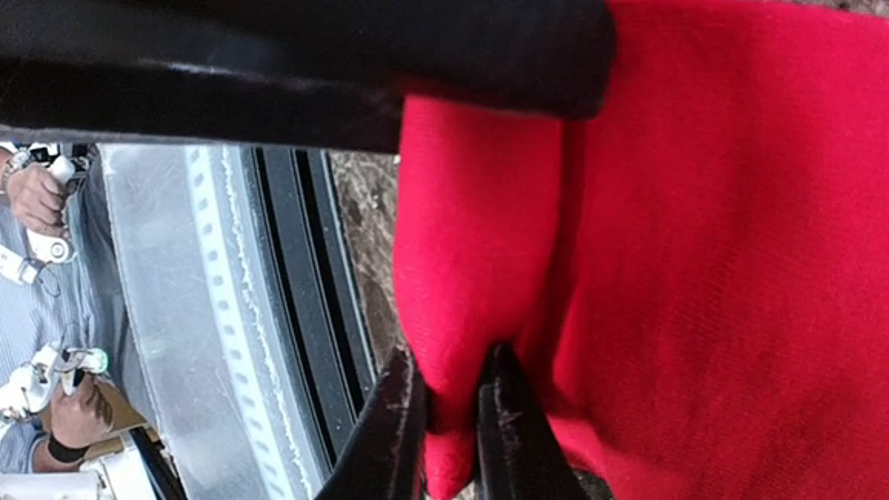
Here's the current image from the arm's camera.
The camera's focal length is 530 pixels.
To grasp the red fabric seen at x=712, y=265, the jaws have to slide right.
